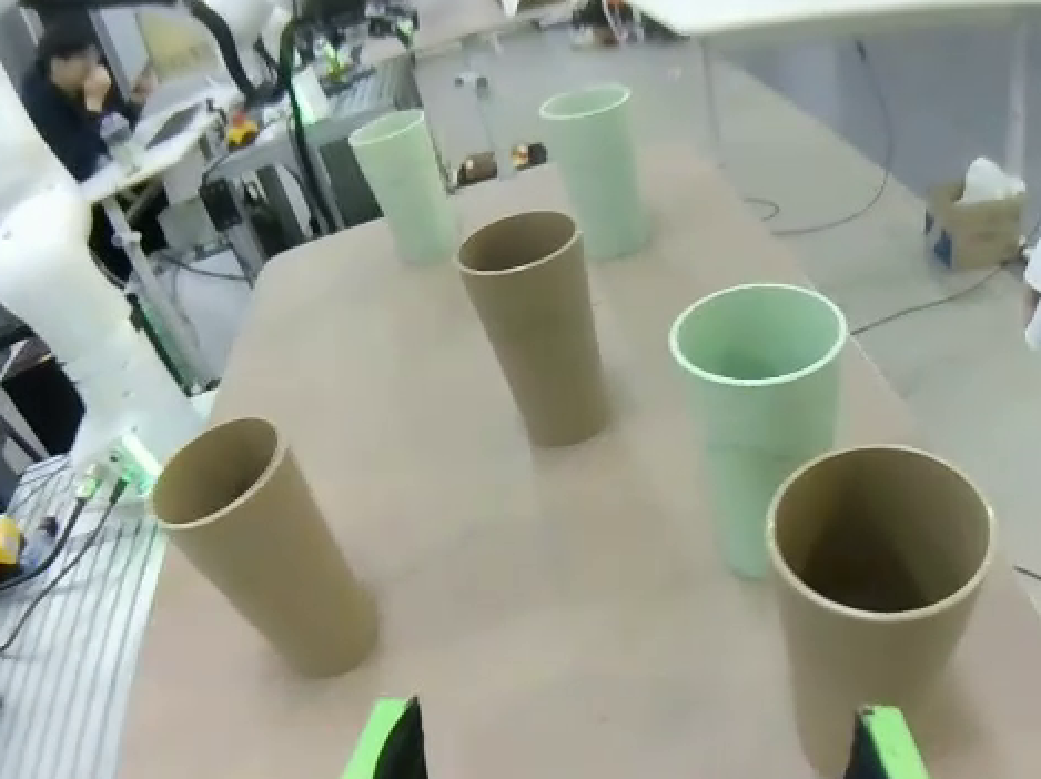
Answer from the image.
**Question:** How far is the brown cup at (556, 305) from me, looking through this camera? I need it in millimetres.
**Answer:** Around 509 millimetres

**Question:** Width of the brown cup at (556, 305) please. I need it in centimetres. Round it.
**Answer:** Around 7 centimetres

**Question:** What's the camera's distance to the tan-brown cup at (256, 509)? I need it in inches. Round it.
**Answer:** Around 15 inches

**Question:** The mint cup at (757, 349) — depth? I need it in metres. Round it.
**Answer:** Around 0.42 metres

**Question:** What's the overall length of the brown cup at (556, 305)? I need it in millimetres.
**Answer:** Around 171 millimetres

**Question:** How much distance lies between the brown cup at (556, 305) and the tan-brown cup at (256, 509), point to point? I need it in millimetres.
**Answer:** Around 234 millimetres

